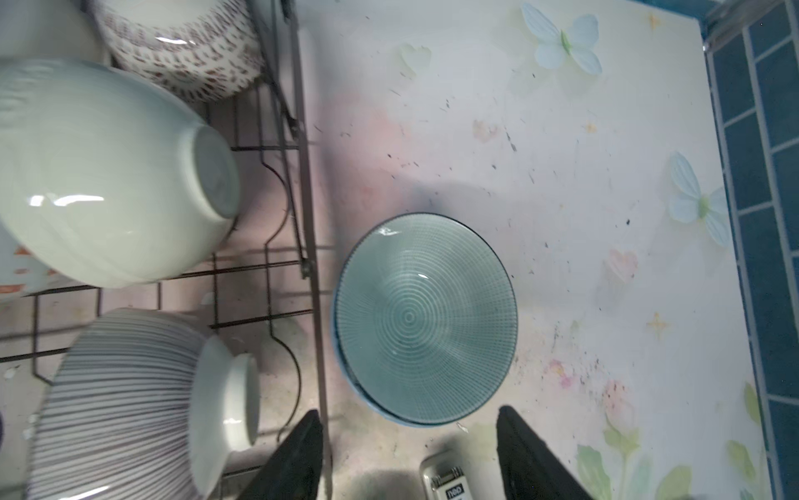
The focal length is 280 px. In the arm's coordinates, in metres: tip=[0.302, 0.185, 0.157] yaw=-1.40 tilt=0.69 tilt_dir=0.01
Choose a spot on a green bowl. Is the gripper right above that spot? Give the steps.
Green bowl: pixel (425, 325)
Where the gripper would land: (388, 385)
Gap right in the picture ≈ 0.029 m
Gap up in the picture ≈ 0.029 m
Picture right, in the arm's axes = (cos(yaw), sin(yaw)) = (cos(-1.40), sin(-1.40)) = (0.170, -0.985)
Picture up, in the arm's axes = (-sin(yaw), cos(yaw)) = (0.985, 0.170)
Move = gap right × picture right + gap up × picture up = 0.029 × (0.170, -0.985) + 0.029 × (0.985, 0.170) = (0.033, -0.024) m
New position = tip + move = (0.302, 0.185) + (0.033, -0.024) = (0.335, 0.161) m
Length of the move = √(0.033² + (-0.024)²) = 0.041 m
Lined up (within 0.02 m)? 0.041 ≥ 0.02, so no
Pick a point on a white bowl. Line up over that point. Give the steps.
White bowl: pixel (120, 188)
Where the gripper would land: (388, 385)
Gap right in the picture ≈ -0.124 m
Gap up in the picture ≈ 0.087 m
Picture right, in the arm's axes = (cos(yaw), sin(yaw)) = (cos(-1.40), sin(-1.40)) = (0.170, -0.985)
Picture up, in the arm's axes = (-sin(yaw), cos(yaw)) = (0.985, 0.170)
Move = gap right × picture right + gap up × picture up = -0.124 × (0.170, -0.985) + 0.087 × (0.985, 0.170) = (0.065, 0.137) m
New position = tip + move = (0.302, 0.185) + (0.065, 0.137) = (0.367, 0.322) m
Length of the move = √(0.065² + 0.137²) = 0.152 m
Already lined up (within 0.02 m)? 0.152 ≥ 0.02, so no
